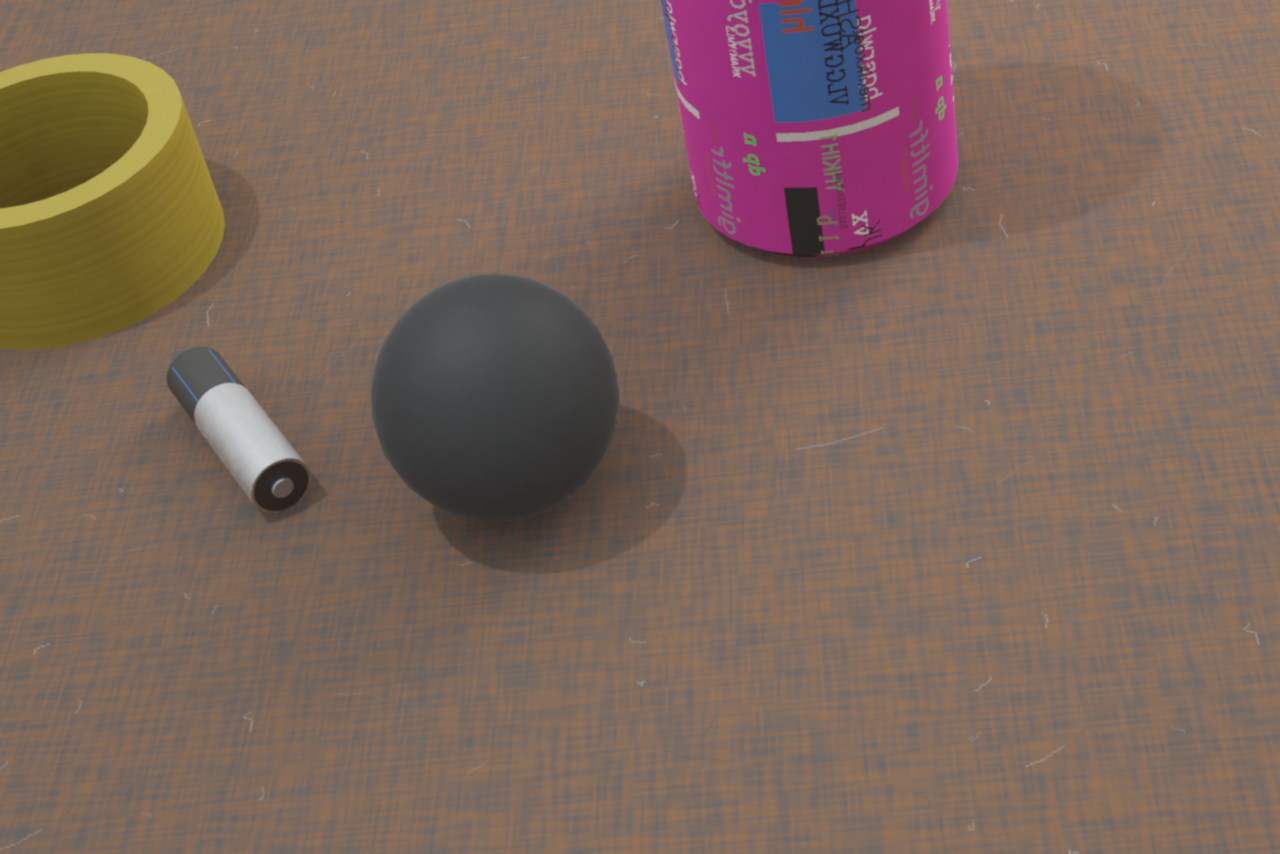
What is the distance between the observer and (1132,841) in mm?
464

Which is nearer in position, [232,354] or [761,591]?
[761,591]

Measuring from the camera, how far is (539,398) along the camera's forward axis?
529mm

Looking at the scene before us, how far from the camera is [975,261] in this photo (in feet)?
2.044

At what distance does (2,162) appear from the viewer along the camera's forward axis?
0.707 metres

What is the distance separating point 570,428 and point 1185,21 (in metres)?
0.293

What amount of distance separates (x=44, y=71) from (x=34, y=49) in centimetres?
12.0

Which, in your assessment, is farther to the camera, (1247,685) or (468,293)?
(468,293)

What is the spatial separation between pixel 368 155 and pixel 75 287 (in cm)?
11.8

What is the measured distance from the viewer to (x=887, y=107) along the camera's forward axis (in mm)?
598

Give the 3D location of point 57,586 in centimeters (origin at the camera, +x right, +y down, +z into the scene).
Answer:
(-16.3, 4.5, 58.1)

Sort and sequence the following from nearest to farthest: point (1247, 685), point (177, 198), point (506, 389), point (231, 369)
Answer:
1. point (1247, 685)
2. point (506, 389)
3. point (231, 369)
4. point (177, 198)

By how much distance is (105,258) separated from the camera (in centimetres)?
64.8

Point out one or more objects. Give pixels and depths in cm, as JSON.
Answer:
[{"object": "ball", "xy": [494, 397], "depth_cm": 52.6}]

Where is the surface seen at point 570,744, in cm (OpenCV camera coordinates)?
(-1.7, 7.8, 51.0)

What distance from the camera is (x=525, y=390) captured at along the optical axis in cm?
52.8

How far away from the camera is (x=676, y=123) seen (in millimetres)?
702

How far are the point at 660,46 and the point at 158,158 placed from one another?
0.618 ft
